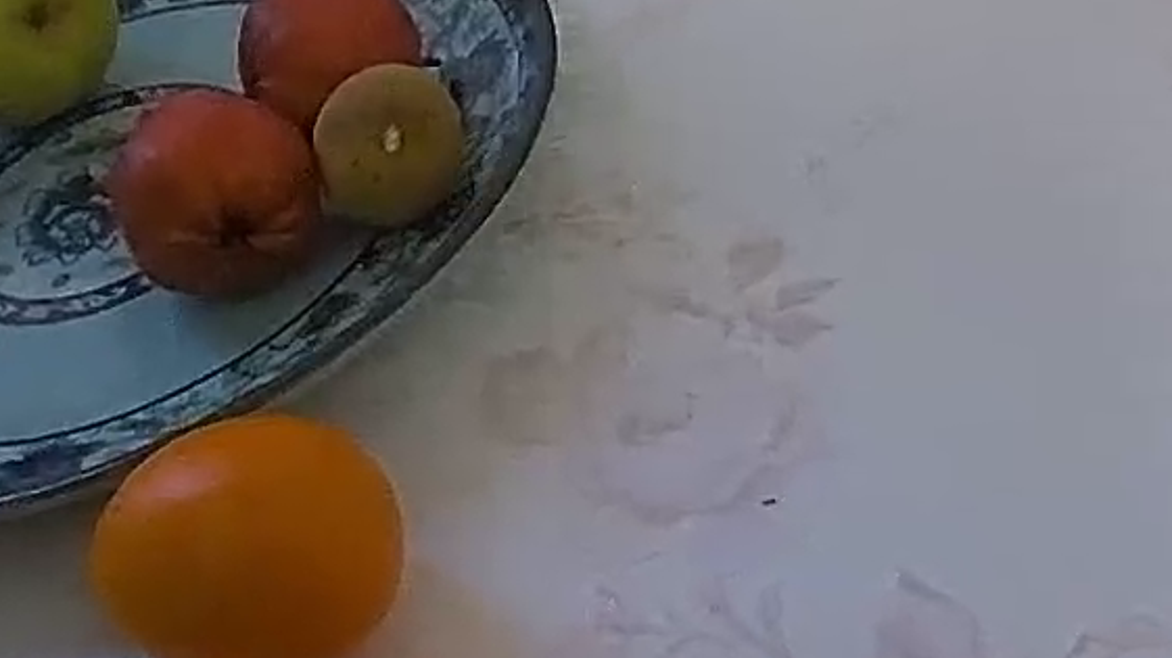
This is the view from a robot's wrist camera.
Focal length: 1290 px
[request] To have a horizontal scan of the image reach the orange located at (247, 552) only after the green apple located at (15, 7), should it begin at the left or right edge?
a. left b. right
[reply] a.
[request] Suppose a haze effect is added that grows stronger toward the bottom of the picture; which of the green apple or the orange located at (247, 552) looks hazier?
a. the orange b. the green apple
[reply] a.
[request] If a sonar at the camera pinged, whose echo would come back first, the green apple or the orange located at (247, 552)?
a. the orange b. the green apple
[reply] a.
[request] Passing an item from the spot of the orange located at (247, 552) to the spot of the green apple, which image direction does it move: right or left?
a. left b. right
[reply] a.
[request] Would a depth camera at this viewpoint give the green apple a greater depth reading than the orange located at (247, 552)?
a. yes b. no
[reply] a.
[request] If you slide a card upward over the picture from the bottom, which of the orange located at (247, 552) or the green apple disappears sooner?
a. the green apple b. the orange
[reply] b.
